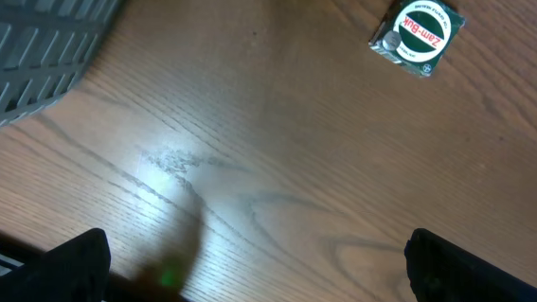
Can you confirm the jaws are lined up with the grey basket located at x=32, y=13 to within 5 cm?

No.

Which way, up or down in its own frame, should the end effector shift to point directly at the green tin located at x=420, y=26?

Move up.

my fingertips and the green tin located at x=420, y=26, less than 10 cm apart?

No.

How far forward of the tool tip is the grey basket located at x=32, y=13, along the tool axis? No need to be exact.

Still 10 cm.

